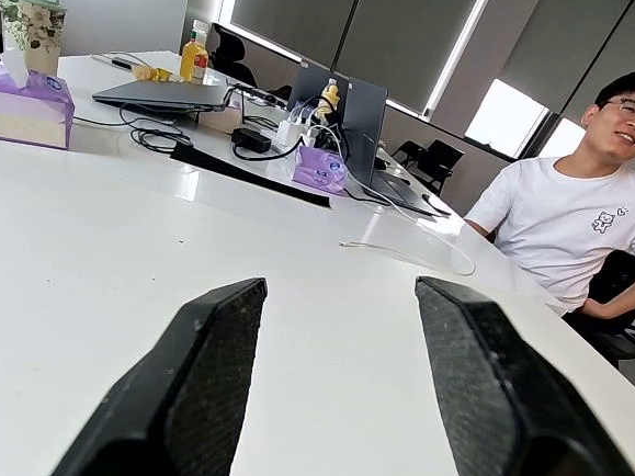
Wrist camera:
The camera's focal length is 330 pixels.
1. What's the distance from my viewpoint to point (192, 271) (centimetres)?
Somewhere near 33.0 centimetres.
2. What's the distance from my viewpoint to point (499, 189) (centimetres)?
Somewhere near 104.2 centimetres.
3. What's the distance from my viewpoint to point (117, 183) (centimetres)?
Somewhere near 42.8 centimetres.
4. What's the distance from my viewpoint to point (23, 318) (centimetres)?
Somewhere near 22.2 centimetres.
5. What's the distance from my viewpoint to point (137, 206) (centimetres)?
Somewhere near 39.7 centimetres.
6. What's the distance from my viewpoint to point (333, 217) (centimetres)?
Somewhere near 61.8 centimetres.
